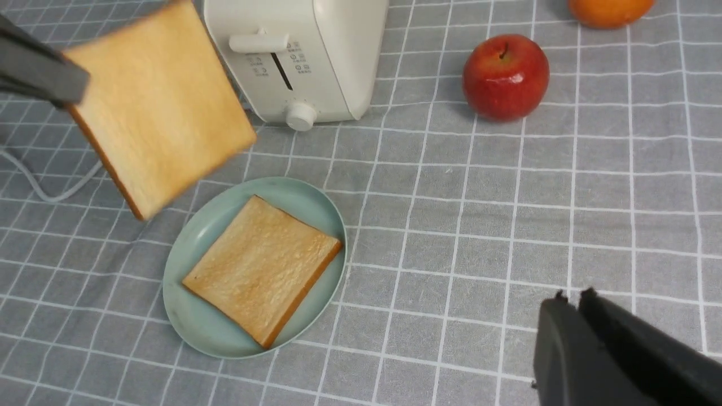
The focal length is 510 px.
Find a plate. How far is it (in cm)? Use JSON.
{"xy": [206, 329], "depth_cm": 48.5}
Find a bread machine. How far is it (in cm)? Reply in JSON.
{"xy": [299, 45], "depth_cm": 45.2}
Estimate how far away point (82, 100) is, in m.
0.329
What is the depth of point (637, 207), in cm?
44.2
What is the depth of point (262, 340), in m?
0.446
